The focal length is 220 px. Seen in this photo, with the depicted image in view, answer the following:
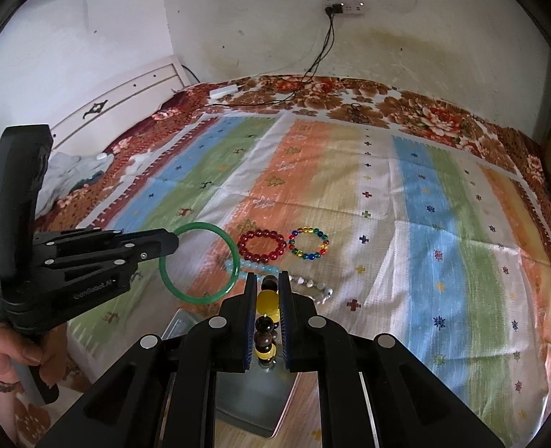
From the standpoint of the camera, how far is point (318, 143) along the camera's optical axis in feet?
1.856

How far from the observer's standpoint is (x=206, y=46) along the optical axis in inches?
35.39

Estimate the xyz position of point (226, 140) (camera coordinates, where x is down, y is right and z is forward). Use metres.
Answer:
(-0.252, -0.145, 0.623)

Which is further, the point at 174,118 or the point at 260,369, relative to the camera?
the point at 174,118

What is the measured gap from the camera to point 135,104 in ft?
2.729

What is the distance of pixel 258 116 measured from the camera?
0.734 meters

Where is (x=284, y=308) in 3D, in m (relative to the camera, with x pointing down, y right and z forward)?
(0.035, 0.004, 0.087)

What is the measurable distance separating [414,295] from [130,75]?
1370 mm

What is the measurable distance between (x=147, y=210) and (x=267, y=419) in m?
0.448

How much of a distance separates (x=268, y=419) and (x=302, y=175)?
0.442 metres

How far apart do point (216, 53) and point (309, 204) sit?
1.106m

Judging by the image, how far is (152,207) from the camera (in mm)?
437

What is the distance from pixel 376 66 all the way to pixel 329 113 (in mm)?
386

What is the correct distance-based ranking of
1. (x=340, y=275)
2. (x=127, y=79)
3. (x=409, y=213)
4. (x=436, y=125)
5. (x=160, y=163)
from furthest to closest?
(x=127, y=79) → (x=436, y=125) → (x=160, y=163) → (x=409, y=213) → (x=340, y=275)

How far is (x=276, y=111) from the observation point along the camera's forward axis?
2.479ft

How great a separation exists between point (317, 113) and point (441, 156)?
45.3cm

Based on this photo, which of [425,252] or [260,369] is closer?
[260,369]

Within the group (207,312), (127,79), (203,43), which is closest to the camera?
(207,312)

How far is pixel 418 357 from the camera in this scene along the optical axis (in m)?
0.203

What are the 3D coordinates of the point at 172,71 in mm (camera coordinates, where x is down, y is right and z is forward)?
(-895, -598, 976)

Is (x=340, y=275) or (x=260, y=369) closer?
(x=260, y=369)

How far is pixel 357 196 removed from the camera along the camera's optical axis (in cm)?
41.1

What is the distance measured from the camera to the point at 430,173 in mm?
457
